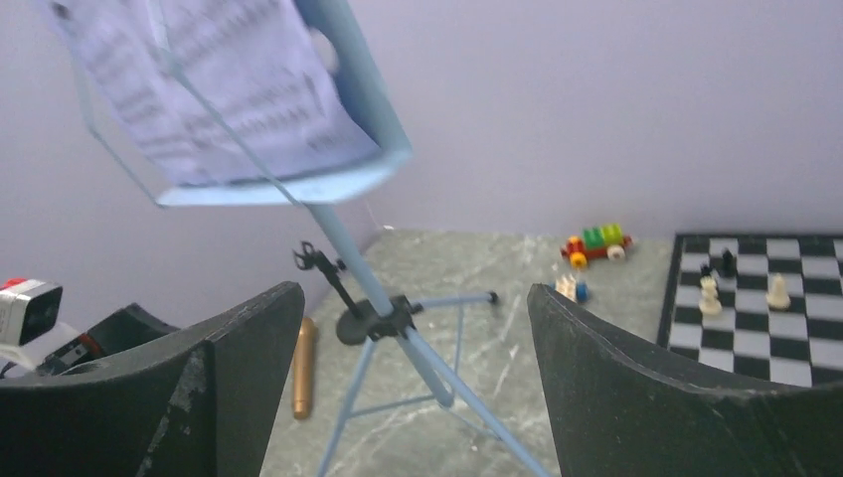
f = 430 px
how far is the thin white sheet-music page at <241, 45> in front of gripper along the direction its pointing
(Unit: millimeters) 151 millimeters
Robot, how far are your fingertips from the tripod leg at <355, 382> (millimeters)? 430 millimeters
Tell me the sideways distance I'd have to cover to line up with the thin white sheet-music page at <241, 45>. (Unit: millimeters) left by 99 millimeters
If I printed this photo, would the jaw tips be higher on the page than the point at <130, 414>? yes
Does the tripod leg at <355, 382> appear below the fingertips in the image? yes
